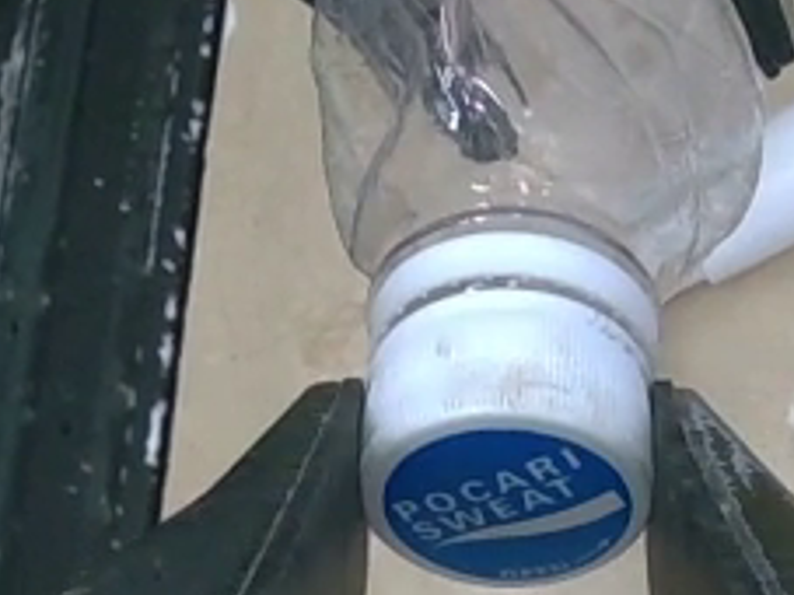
Which is physically smaller: the bottle, or the cap at (508, 390)?
the cap
quick one: in the image, would the cap at (508, 390) go down or up to get to the bottle?
up
Should the bottle be moved right or left so that it lands in the horizontal middle of the photo?
left
